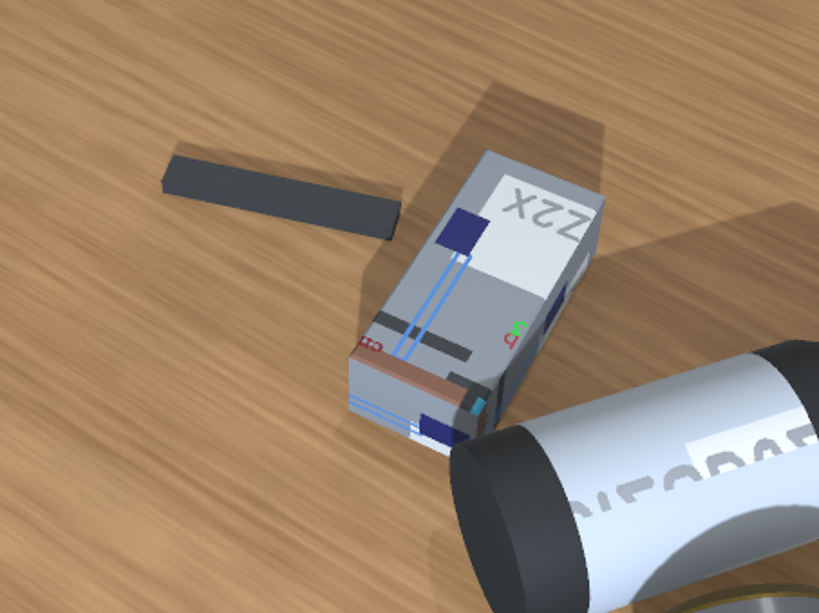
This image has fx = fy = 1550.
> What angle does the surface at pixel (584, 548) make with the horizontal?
45 deg.
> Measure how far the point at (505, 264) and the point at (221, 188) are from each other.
92 millimeters.
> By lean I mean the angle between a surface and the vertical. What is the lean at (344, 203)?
90 deg.
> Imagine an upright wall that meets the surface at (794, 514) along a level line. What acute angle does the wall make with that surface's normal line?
66 deg.
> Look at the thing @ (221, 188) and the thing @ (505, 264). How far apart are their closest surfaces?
17 millimeters.
